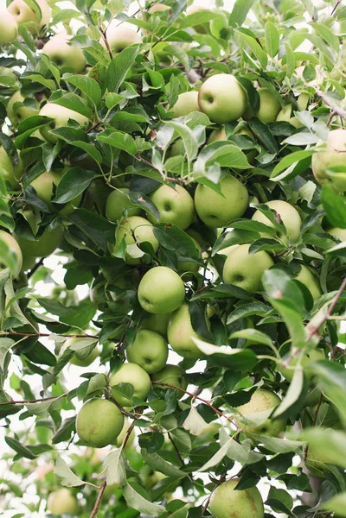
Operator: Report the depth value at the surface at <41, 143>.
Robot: 145.1 centimetres.
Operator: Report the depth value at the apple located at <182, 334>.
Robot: 138.1 centimetres.
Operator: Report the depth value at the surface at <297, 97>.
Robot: 145.5 centimetres.
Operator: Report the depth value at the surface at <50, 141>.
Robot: 144.5 centimetres.
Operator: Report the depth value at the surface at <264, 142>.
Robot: 140.1 centimetres.
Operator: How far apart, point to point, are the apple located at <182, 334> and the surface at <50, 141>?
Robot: 35.0 centimetres.
